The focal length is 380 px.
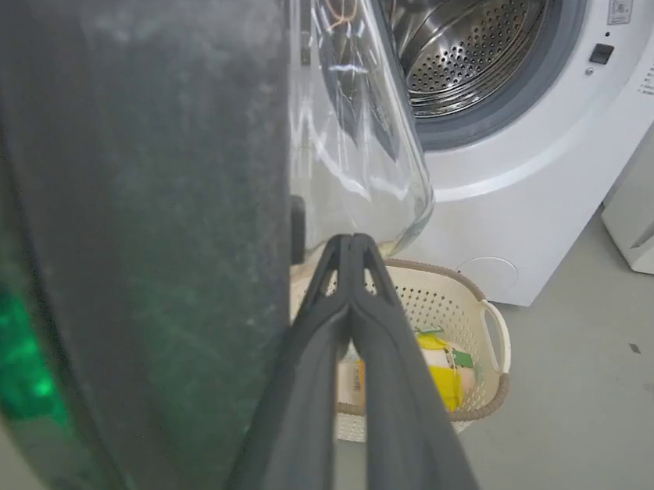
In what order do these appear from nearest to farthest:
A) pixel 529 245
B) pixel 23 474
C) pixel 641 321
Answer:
pixel 23 474, pixel 529 245, pixel 641 321

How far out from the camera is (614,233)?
895 mm

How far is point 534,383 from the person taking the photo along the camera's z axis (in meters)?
0.626

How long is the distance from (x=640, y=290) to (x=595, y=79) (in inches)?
23.73

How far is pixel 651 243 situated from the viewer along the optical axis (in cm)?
77.4

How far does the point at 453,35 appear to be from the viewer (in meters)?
0.732

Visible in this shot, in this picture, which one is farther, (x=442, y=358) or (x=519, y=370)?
(x=519, y=370)

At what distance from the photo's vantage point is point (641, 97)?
41.9cm

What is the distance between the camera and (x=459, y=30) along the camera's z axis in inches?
28.48

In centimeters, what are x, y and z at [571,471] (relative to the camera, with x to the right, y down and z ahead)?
(35.0, 32.8, 52.6)

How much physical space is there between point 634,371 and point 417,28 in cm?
78.5

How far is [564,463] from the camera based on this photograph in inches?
21.00

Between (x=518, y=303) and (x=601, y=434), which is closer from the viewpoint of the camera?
(x=601, y=434)

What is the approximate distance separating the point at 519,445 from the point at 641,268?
571 mm

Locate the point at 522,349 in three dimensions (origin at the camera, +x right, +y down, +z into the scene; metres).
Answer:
(0.352, 0.191, 0.672)

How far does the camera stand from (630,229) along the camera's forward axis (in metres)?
0.840

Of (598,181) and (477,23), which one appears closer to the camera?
(598,181)

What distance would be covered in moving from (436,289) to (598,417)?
1.104ft

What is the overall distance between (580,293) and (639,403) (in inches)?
9.49

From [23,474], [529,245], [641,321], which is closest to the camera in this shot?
[23,474]

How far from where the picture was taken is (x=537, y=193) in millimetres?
534

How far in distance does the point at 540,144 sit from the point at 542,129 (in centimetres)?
2.3

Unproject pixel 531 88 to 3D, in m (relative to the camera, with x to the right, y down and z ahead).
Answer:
(0.261, -0.201, 0.455)
